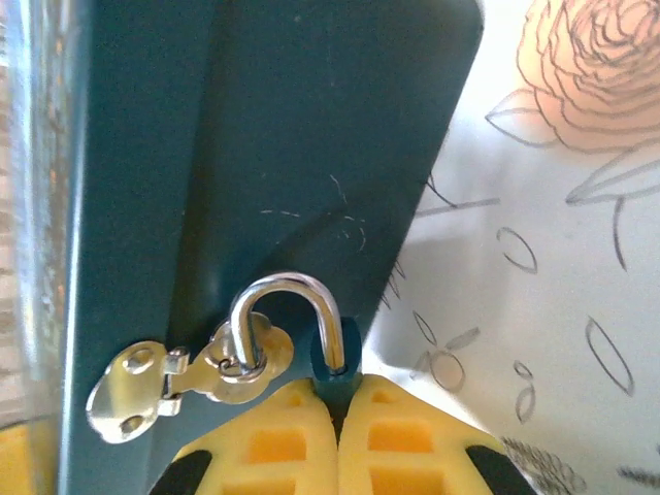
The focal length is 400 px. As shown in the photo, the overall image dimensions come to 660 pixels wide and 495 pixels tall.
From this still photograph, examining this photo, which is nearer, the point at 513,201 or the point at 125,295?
the point at 125,295

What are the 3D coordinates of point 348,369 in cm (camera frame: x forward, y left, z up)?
(8.0, -0.3, -2.4)

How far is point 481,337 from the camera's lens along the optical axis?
0.089m

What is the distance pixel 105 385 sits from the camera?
0.064 metres

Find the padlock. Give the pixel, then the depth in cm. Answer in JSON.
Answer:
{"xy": [336, 359], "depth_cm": 7.8}

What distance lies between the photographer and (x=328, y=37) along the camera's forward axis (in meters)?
0.062

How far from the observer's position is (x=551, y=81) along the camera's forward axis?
0.248 ft

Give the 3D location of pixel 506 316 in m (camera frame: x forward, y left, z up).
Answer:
(0.084, -0.036, -0.014)

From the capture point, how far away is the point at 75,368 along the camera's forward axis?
62 millimetres

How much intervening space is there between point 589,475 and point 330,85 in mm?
84

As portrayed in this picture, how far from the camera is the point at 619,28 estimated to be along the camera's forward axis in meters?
0.067

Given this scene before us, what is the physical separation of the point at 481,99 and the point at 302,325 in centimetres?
6.4

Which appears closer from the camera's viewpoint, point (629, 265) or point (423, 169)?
point (629, 265)

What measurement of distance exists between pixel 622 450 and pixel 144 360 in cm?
8.3

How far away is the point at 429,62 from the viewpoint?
0.250 ft

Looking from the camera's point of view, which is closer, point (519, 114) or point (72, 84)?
point (72, 84)

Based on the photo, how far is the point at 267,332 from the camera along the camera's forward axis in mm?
81
